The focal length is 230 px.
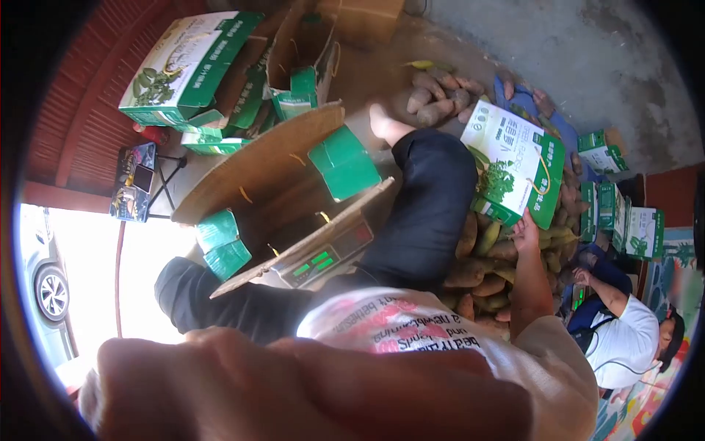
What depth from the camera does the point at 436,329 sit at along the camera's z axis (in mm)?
219

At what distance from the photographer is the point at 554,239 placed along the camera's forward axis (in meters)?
0.741

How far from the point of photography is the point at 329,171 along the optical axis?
0.396 m

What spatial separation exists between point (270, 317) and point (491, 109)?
85.2 cm

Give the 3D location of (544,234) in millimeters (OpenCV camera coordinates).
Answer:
(705, 61, 706)

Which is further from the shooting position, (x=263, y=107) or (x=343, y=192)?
(x=263, y=107)

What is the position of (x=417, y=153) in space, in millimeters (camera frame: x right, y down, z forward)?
(100, -137, 451)

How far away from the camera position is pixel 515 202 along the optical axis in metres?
0.523

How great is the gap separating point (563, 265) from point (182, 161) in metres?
1.909

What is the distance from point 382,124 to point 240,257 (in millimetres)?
544

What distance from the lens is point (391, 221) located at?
486mm

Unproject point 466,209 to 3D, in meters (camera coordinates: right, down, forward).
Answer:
(0.194, -0.020, 0.422)

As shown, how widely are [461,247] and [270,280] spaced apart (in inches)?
26.86

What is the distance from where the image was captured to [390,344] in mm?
219

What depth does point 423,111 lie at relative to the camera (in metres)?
0.749

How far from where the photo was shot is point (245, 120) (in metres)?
0.501

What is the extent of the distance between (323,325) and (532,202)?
59.0 centimetres

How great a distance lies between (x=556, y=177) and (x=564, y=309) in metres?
0.978

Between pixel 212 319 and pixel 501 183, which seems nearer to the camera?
pixel 212 319

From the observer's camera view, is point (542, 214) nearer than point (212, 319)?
No

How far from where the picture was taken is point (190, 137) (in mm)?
546
